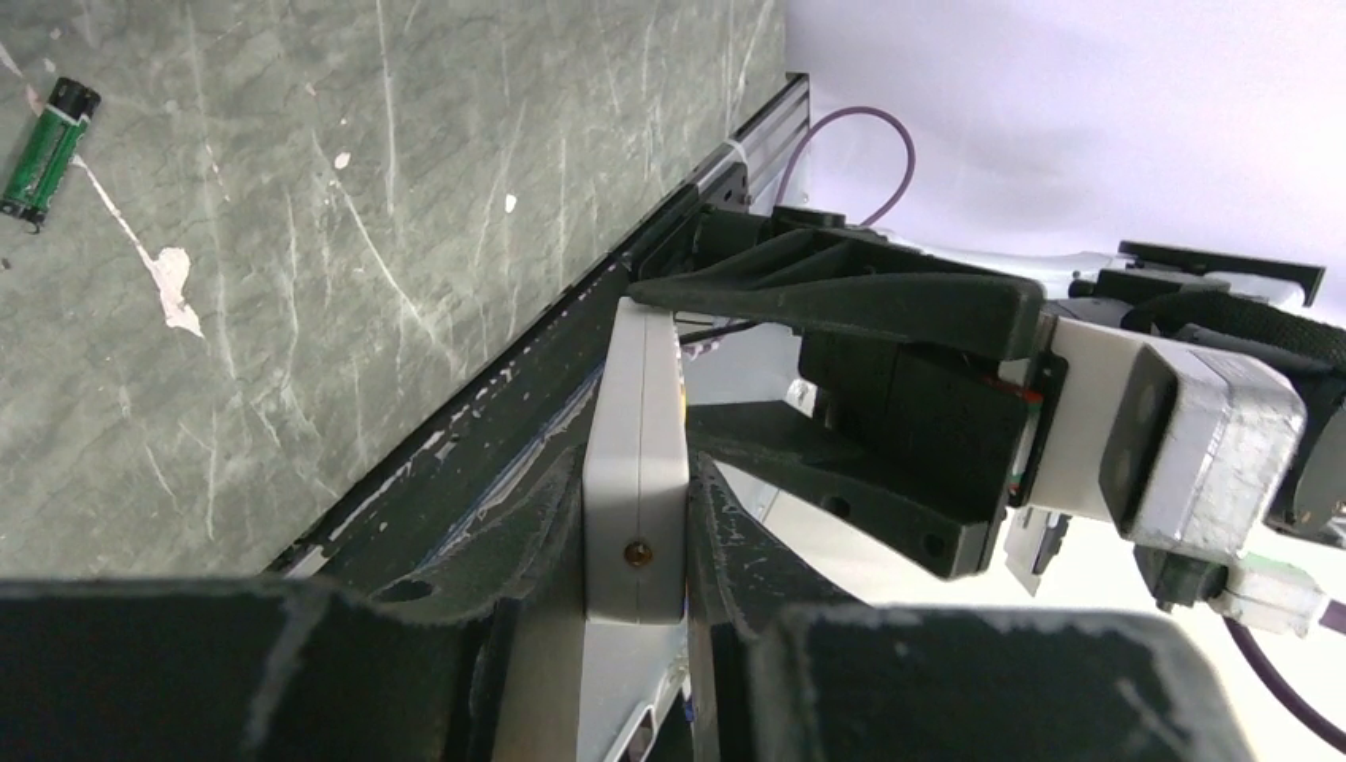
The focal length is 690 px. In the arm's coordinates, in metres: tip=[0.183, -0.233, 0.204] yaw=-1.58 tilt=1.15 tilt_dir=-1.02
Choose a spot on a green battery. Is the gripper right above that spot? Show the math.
Green battery: at (72, 103)
Where the gripper would land: (151, 332)
Offset right in the image ~ -0.008 m
Offset up in the image ~ 0.073 m
Image right, in the arm's axes = (cos(yaw), sin(yaw)) = (cos(-1.58), sin(-1.58)) = (-0.009, -1.000)
Image up, in the arm's axes = (-sin(yaw), cos(yaw)) = (1.000, -0.009)
Move = offset right * image right + offset up * image up = -0.008 * (-0.009, -1.000) + 0.073 * (1.000, -0.009) = (0.073, 0.007) m
Goal = tip + move = (0.183, -0.233) + (0.073, 0.007) = (0.256, -0.226) m
Distance to move = sqrt(0.073**2 + 0.007**2) = 0.073 m
Lined up (within 0.02 m)? 0.073 >= 0.02, so no
